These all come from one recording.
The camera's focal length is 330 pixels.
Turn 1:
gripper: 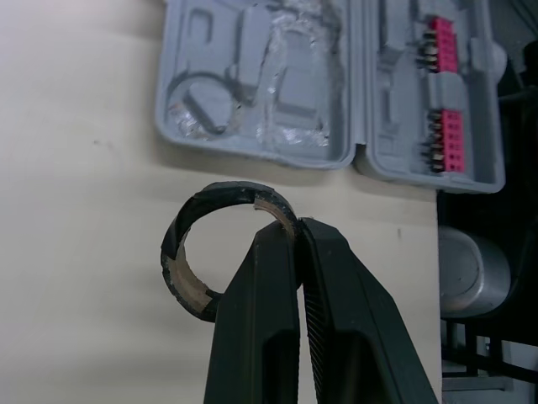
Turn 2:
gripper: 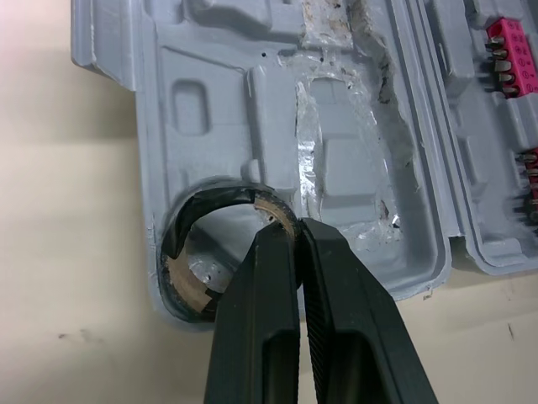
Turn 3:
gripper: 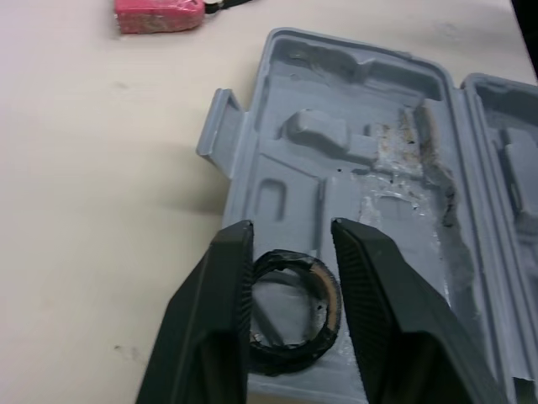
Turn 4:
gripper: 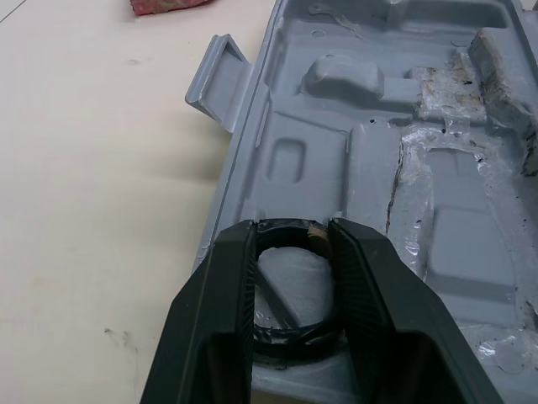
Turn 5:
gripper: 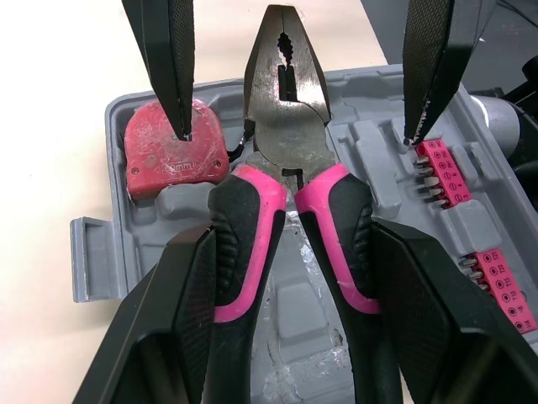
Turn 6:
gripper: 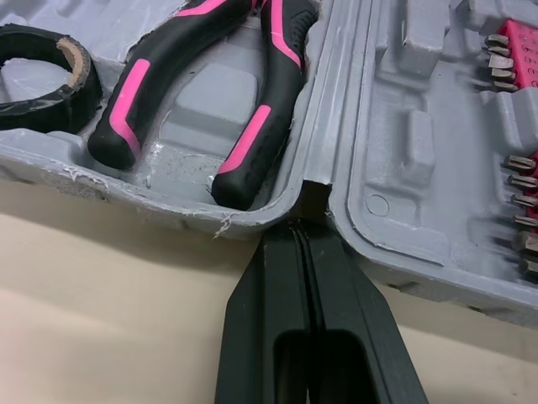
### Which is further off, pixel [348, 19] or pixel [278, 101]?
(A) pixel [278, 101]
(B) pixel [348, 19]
(B) pixel [348, 19]

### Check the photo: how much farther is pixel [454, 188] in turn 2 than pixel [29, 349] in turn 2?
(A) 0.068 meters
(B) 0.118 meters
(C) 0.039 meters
(C) 0.039 meters

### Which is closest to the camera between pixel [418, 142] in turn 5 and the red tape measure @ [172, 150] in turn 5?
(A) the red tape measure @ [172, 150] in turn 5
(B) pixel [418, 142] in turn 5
(B) pixel [418, 142] in turn 5

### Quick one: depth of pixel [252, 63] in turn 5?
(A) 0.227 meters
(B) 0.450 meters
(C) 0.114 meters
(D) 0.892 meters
(C) 0.114 meters

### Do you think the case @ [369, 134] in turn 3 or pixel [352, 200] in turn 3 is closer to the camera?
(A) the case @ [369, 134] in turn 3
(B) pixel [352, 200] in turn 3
(B) pixel [352, 200] in turn 3

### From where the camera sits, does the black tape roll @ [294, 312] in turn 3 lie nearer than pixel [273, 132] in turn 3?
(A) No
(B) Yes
(B) Yes

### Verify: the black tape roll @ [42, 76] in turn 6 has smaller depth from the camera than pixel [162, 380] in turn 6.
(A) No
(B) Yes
(A) No

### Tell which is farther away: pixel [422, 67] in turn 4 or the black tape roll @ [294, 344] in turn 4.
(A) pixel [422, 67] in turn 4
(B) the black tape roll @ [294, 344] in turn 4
(A) pixel [422, 67] in turn 4

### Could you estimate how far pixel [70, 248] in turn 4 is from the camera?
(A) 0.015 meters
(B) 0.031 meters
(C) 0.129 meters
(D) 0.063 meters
(C) 0.129 meters

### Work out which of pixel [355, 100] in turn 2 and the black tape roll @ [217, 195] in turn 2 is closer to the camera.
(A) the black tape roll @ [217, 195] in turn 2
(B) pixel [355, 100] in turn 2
(A) the black tape roll @ [217, 195] in turn 2

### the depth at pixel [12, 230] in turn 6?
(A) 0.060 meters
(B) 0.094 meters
(B) 0.094 meters

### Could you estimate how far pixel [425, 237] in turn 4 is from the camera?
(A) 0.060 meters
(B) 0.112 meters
(B) 0.112 meters

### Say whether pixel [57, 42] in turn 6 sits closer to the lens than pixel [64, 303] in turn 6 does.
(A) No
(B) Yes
(A) No

